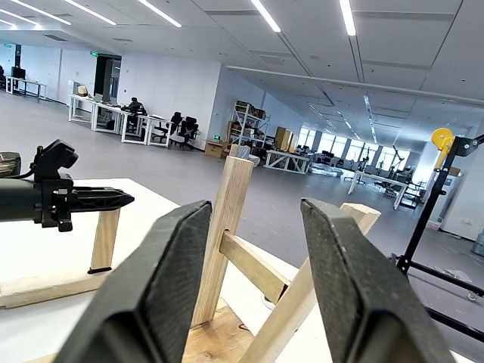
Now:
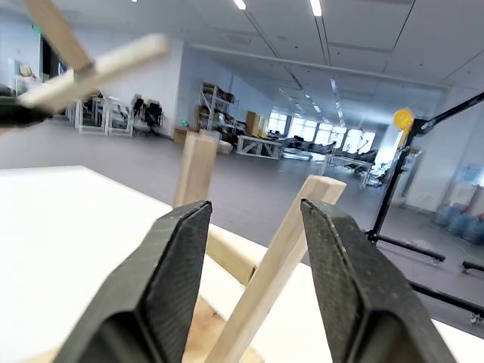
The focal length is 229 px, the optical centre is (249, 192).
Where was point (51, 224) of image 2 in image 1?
hidden
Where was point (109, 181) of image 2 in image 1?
[150, 192]
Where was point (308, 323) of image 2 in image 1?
hidden
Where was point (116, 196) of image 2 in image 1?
[156, 206]
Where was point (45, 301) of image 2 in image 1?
hidden
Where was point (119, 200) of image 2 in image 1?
[158, 210]
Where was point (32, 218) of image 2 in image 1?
[86, 223]
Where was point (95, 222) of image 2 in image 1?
[138, 230]
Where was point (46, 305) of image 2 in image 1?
hidden
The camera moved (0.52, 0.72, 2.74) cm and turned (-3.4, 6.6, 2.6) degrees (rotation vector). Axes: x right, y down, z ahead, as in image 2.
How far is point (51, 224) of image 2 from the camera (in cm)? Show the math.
In image 1: hidden, so can't triangulate
Depth by eye ~ 44.4 cm
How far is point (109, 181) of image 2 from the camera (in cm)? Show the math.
In image 1: (150, 192)
Lens distortion: small
With the camera's turn undone = (150, 192) rotated by (3.4, -6.6, -2.6) degrees = (117, 183)
Disparity in x = 117 - 109 = 8 px, too small to triangulate
Depth by eye ~ 71.7 cm
